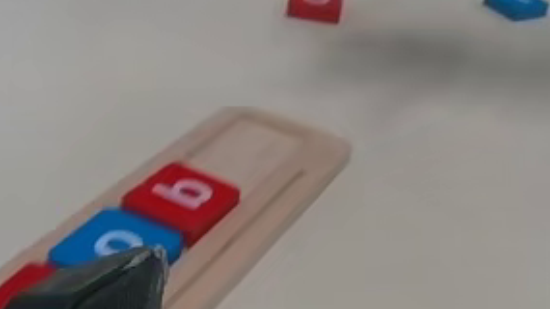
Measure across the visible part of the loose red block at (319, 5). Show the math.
True span ~ 3.0 cm
Opposite edges: (287, 1), (342, 8)
Span in pixels = sqrt((342 - 287)**2 + (8 - 1)**2) = 55 px
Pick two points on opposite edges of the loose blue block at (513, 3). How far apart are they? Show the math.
True span ~ 3.7 cm
Opposite edges: (483, 3), (547, 3)
Span in pixels = 547 - 483 = 64 px
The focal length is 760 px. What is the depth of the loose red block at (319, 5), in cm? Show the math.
Depth = focal length * true span / span in pixels = 760 * 3.0 / 55 = 41.5 cm
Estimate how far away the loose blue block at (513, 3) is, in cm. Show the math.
Depth = focal length * true span / span in pixels = 760 * 3.7 / 64 = 43.9 cm
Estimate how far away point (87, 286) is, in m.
0.081
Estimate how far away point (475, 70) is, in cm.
37.0
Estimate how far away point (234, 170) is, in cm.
27.4
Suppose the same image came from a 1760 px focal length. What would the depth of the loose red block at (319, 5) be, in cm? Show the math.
Depth = focal length * true span / span in pixels = 1760 * 3.0 / 55 = 96.0 cm
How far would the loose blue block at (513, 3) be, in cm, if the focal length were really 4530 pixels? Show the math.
Depth = focal length * true span / span in pixels = 4530 * 3.7 / 64 = 261.9 cm
